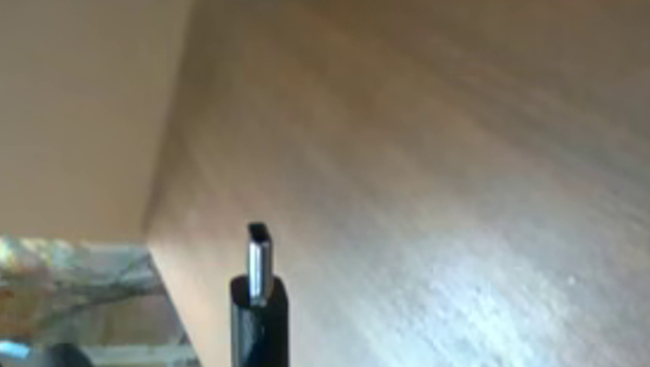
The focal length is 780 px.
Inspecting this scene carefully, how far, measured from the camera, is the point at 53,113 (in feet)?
2.787

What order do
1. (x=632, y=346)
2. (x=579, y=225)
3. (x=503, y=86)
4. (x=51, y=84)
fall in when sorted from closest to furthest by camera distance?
(x=632, y=346)
(x=579, y=225)
(x=503, y=86)
(x=51, y=84)

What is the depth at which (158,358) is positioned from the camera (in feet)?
8.364

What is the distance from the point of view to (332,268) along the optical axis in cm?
56.7

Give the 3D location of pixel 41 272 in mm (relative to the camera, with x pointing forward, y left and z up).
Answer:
(2571, 963, -302)

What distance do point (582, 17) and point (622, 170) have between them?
0.079m

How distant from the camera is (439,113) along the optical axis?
0.471 m

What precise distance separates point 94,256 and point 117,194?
6.145 feet

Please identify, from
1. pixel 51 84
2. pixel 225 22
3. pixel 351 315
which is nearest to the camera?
pixel 351 315

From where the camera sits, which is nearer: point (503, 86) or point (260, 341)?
point (260, 341)

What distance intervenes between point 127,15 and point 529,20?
0.538 meters

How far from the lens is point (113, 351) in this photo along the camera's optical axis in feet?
8.171

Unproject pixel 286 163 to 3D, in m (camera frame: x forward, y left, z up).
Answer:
(0.637, 0.032, 0.017)

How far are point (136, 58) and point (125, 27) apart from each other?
0.039 metres

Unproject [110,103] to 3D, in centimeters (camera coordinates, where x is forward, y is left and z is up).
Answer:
(87.1, 24.6, 9.2)

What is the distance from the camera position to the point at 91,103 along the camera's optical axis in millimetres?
862

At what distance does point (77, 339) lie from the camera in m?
2.457

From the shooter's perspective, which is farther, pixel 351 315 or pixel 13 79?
pixel 13 79

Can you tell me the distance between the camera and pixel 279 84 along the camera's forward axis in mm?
656

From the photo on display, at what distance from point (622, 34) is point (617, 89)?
0.025 m

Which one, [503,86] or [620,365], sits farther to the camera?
[503,86]

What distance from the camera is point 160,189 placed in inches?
35.81

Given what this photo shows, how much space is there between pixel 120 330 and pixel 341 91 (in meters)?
2.171
